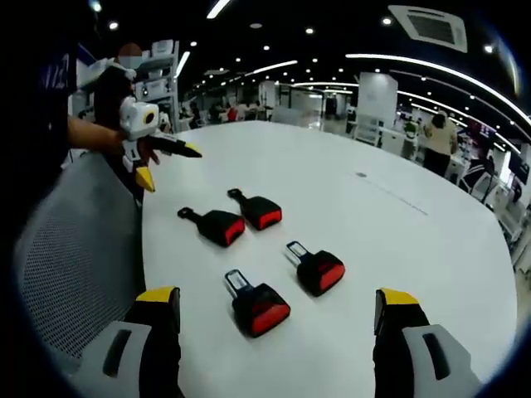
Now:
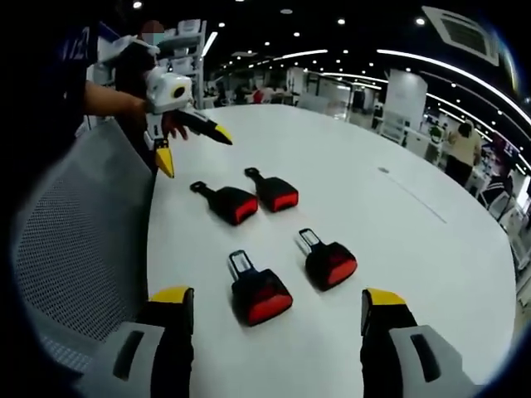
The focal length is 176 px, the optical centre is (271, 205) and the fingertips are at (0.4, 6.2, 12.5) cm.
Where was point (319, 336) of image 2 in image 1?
[320, 338]
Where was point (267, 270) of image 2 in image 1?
[262, 285]
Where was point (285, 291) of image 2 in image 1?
[282, 301]
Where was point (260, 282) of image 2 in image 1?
[258, 296]
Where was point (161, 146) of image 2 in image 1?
[140, 165]
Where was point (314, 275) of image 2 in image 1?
[307, 284]
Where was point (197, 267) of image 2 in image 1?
[196, 289]
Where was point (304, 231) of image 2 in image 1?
[291, 244]
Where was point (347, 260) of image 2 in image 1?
[335, 266]
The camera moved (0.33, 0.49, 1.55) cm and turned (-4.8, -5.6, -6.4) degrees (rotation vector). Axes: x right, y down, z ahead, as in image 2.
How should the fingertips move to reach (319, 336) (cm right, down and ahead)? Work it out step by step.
Same point in image 1: (320, 338)
Lens distortion: too large to triangulate
Depth ≈ 13.8 cm
Right of the camera ≈ 4.9 cm
Down from the camera ≈ 13.3 cm
Offset = (right, down, depth) - fingertips = (4.9, 13.3, 13.8) - (0.4, 6.2, 12.5) = (4.5, 7.1, 1.3) cm
Between the fingers? no
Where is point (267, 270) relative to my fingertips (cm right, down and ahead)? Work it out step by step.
Same point in image 1: (262, 285)
Lens distortion: small
Without the rotation = (262, 285) rotated by (4.8, 5.6, 6.4) degrees = (271, 267)
Shift in x = 271 - 267 = 4 px, too small to triangulate
Depth ≈ 17.6 cm
Right of the camera ≈ -0.4 cm
Down from the camera ≈ 6.9 cm
Offset = (right, down, depth) - fingertips = (-0.4, 6.9, 17.6) - (0.4, 6.2, 12.5) = (-0.8, 0.7, 5.1) cm
Between the fingers? no
